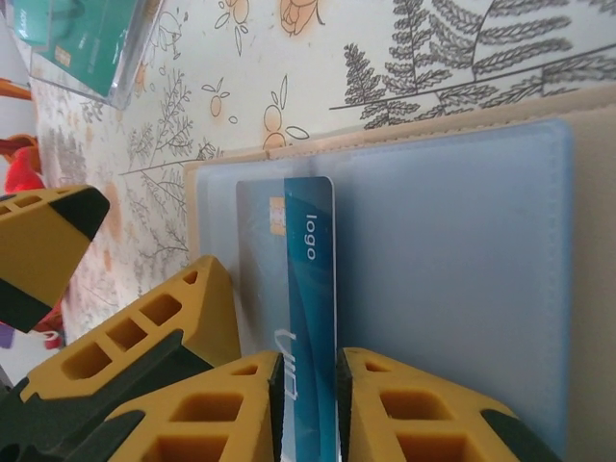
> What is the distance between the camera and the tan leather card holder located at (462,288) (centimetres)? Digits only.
7.6
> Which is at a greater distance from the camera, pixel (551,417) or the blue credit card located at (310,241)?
blue credit card located at (310,241)
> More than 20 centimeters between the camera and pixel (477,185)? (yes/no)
No
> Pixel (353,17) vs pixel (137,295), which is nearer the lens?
pixel (353,17)
